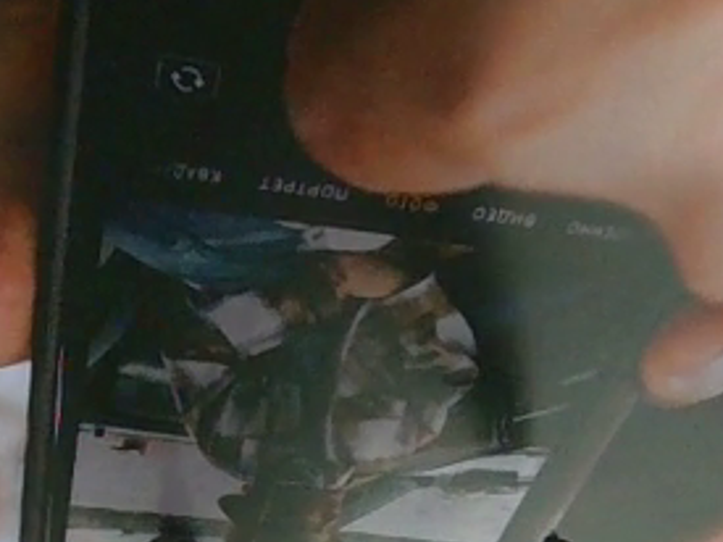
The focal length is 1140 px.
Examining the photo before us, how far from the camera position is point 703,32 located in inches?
4.27

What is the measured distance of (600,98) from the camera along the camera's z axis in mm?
112

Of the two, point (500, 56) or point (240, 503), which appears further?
point (240, 503)

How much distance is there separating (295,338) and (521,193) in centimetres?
2.9

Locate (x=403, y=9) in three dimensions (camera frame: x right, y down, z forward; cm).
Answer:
(0.4, -2.2, 10.2)

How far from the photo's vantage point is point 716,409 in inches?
5.81

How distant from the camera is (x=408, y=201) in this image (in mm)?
116

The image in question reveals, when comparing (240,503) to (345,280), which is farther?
(240,503)

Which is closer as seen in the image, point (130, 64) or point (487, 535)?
point (130, 64)

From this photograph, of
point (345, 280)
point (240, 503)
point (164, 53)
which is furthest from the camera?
point (240, 503)

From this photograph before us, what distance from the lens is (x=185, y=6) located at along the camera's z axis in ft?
0.324

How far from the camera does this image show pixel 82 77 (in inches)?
4.00

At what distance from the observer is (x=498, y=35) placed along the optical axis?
10.5cm

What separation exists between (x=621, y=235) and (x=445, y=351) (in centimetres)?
2.4

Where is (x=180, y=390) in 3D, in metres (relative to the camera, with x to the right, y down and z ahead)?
(-0.020, 0.014, 0.129)

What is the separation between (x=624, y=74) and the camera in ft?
0.362

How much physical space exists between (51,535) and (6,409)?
24 mm

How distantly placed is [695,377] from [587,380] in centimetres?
1.5

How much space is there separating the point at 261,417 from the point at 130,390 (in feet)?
0.052

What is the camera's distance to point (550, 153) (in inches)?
4.52

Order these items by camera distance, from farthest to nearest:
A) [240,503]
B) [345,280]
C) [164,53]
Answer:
[240,503]
[345,280]
[164,53]

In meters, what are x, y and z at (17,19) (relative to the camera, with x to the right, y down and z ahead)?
(-0.028, -0.020, 0.097)

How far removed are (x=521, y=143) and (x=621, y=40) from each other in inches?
0.53
